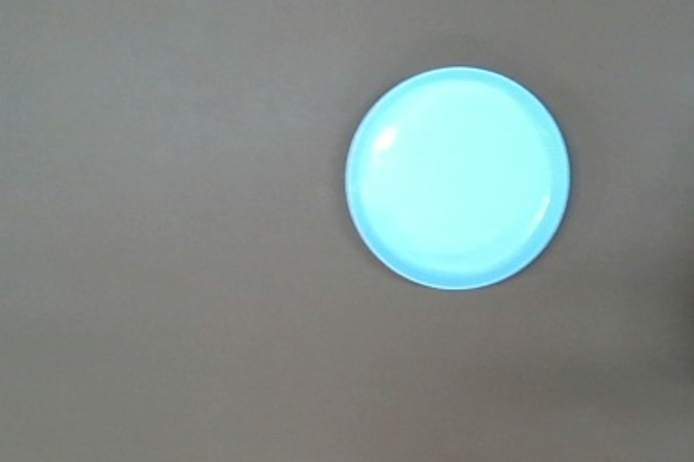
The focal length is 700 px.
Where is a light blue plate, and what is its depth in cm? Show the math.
Pixel: (457, 178)
Edge pixels: (346, 177), (569, 177)
Size in the image = 569 - 346 = 223 px
True size ≈ 18.7 cm
Distance = focal length × true size / size in the image = 700 × 18.7 / 223 = 58.7 cm
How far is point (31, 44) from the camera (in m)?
0.62
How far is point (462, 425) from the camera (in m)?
0.64
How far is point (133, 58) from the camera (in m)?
0.61
